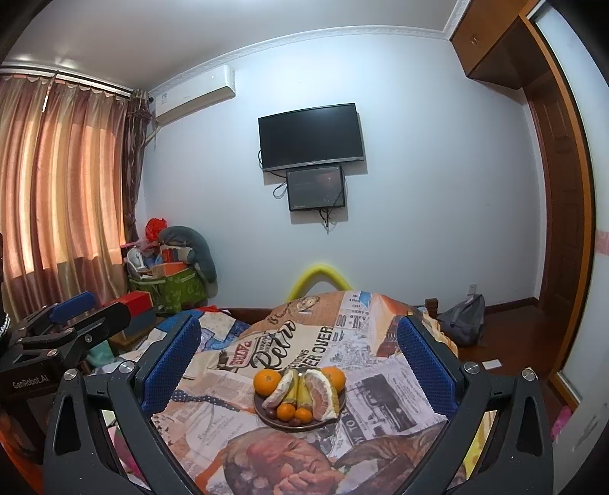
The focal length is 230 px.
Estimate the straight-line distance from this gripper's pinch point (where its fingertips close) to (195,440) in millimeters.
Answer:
399

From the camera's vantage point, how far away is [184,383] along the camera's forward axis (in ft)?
1.615

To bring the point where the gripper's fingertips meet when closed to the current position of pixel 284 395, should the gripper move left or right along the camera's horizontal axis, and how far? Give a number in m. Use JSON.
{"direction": "left", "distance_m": 0.026}

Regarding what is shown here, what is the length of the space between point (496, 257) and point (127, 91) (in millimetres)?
3771

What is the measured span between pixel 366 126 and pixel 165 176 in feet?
5.942

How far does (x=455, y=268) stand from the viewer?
1522 mm

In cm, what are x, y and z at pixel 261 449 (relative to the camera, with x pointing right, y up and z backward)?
(-6.1, -33.5, -29.5)

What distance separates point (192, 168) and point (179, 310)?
3.918 feet

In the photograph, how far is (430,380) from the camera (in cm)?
8.0

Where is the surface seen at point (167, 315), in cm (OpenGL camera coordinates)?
(-97.7, -47.4, -153.4)

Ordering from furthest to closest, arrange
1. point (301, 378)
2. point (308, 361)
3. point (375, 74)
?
point (375, 74), point (308, 361), point (301, 378)

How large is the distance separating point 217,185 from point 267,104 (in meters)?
0.769

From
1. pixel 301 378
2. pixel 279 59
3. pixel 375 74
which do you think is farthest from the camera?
pixel 279 59

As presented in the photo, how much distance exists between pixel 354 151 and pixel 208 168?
1.171 meters

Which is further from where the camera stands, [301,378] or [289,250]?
[289,250]

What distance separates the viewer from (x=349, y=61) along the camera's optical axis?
1375mm

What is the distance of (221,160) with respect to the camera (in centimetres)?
175.1

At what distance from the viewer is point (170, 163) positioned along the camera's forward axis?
1863 millimetres

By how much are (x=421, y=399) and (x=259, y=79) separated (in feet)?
7.156

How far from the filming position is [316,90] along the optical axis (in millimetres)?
1485

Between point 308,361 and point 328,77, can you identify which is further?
point 328,77

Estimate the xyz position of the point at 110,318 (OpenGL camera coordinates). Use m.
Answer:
(-0.113, -0.040, -0.105)

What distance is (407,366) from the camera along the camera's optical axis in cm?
48.5

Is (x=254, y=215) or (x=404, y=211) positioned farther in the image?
(x=254, y=215)

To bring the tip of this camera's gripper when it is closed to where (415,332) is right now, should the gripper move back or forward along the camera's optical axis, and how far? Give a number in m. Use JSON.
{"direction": "back", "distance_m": 0.027}

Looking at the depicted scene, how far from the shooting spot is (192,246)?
1.763 meters

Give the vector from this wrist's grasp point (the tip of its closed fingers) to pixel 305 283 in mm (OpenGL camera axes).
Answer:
(59, -191, -1629)
